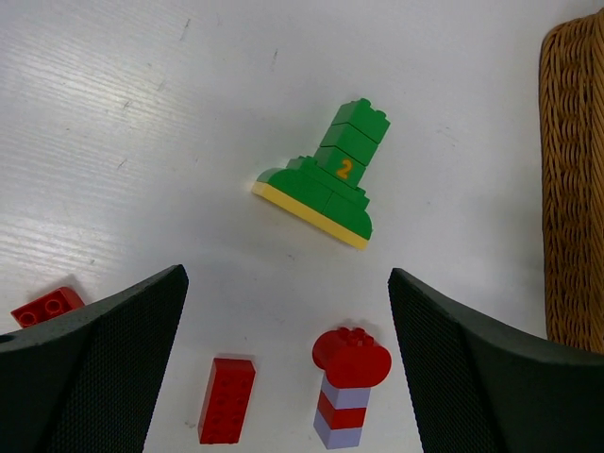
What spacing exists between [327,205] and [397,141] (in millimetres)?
99

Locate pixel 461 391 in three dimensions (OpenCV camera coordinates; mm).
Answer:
(36, 36, 82)

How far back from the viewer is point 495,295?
393mm

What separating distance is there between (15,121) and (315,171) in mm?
191

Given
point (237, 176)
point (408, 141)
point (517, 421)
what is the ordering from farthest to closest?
point (408, 141), point (237, 176), point (517, 421)

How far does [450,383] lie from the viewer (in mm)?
88

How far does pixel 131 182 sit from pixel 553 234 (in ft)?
1.354

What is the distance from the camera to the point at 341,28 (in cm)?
28.4

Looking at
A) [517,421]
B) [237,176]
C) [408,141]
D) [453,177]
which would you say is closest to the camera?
[517,421]

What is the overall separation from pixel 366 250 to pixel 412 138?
0.350ft

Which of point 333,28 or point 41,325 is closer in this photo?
point 41,325

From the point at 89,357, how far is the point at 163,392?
0.766 feet

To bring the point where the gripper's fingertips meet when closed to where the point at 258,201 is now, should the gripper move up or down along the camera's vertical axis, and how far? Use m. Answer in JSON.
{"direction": "up", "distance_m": 0.039}

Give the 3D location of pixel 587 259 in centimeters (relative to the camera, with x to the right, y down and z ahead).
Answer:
(28.3, 3.0, 36.0)

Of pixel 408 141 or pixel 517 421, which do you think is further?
pixel 408 141

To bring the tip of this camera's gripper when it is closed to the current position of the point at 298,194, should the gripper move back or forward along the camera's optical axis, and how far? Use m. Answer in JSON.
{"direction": "forward", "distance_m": 0.114}

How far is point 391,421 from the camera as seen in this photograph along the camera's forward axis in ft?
1.224

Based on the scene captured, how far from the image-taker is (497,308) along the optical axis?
15.66 inches

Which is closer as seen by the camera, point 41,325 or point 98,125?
point 41,325

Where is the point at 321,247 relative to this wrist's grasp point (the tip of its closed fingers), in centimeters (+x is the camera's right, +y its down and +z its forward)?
(2.3, -0.2, 16.2)

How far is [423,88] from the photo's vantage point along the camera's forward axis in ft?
1.044

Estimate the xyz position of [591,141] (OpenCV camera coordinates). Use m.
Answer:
(0.265, -0.080, 0.332)

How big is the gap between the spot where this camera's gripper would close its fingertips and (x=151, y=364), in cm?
5.9

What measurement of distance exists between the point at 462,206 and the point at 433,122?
87 millimetres

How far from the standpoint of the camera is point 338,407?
309mm

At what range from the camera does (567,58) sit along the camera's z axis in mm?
334

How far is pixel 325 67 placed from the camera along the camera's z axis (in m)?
0.285
